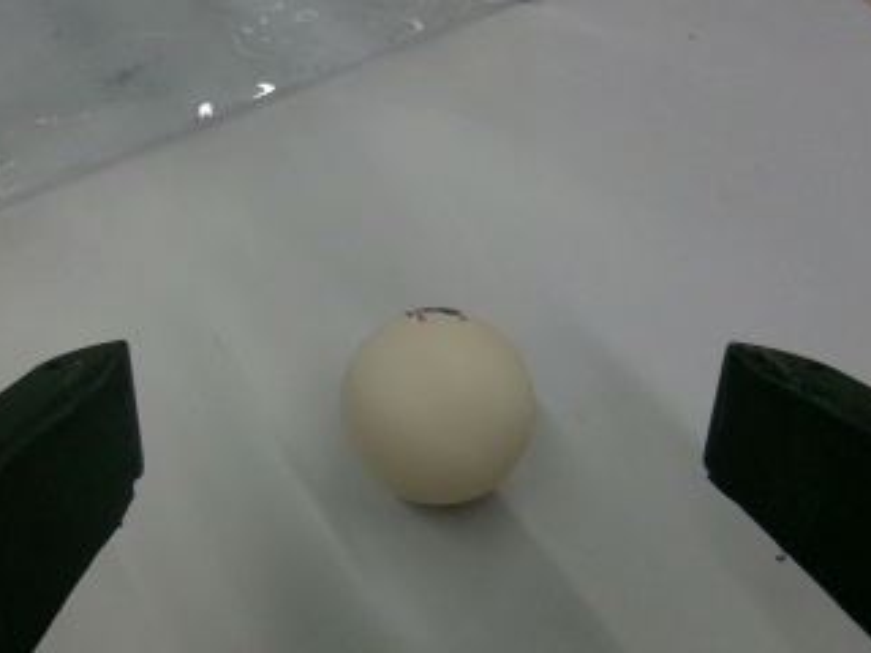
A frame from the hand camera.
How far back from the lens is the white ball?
0.106 m
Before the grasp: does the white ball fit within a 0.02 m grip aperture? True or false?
false
